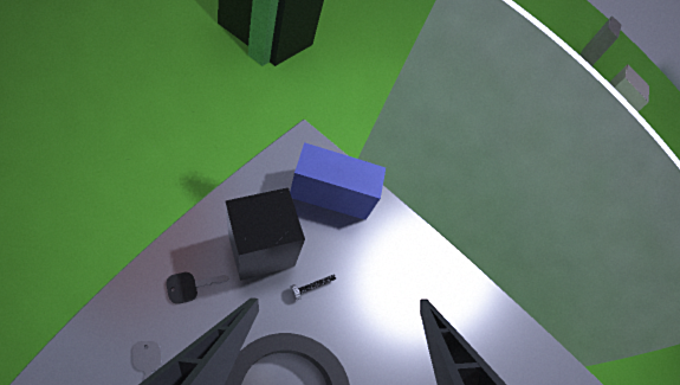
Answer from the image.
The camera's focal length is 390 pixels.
Which would the camera see as farther away: the key located at (188, 286) or point (59, 32)?
Point (59, 32), I'd say.
depth from camera for the block located at (264, 232)
11.5 in from the camera.
which one closer to camera, the bolt located at (310, 287) or point (668, 260)?
The bolt located at (310, 287) is nearer the lens.
Along the camera's viewing axis, how much farther is point (168, 168) than point (144, 323)?
It's 37.4 in deeper.
